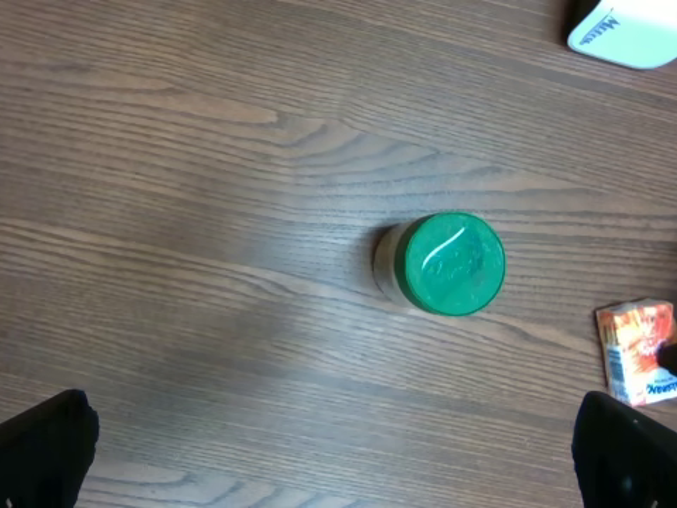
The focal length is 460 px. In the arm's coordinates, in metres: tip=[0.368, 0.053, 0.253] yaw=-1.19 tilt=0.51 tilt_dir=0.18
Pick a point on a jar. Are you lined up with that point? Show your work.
Jar: pixel (439, 261)
Spot straight below the gripper: (277, 313)
Gap right in the image ≈ 0.095 m
Gap up in the image ≈ 0.040 m
Image right, in the arm's axes = (cos(yaw), sin(yaw)) = (cos(-1.19), sin(-1.19)) = (0.372, -0.928)
Image up, in the arm's axes = (-sin(yaw), cos(yaw)) = (0.928, 0.372)
Move = gap right · image right + gap up · image up = 0.095 · (0.372, -0.928) + 0.040 · (0.928, 0.372) = (0.072, -0.073) m
Target = tip + move = (0.368, 0.053) + (0.072, -0.073) = (0.440, -0.020) m
Distance to move = √(0.072² + (-0.073)²) = 0.103 m
Lined up (within 0.02 m)? 0.103 ≥ 0.02, so no
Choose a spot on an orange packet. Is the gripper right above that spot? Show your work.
Orange packet: pixel (636, 323)
Spot straight below the gripper: (277, 313)
Gap right in the image ≈ 0.284 m
Gap up in the image ≈ -0.005 m
Image right, in the arm's axes = (cos(yaw), sin(yaw)) = (cos(-1.19), sin(-1.19)) = (0.372, -0.928)
Image up, in the arm's axes = (-sin(yaw), cos(yaw)) = (0.928, 0.372)
Move = gap right · image right + gap up · image up = 0.284 · (0.372, -0.928) + (-0.005) · (0.928, 0.372) = (0.101, -0.265) m
Target = tip + move = (0.368, 0.053) + (0.101, -0.265) = (0.469, -0.212) m
Distance to move = √(0.101² + (-0.265)²) = 0.284 m
Lined up (within 0.02 m)? 0.284 ≥ 0.02, so no
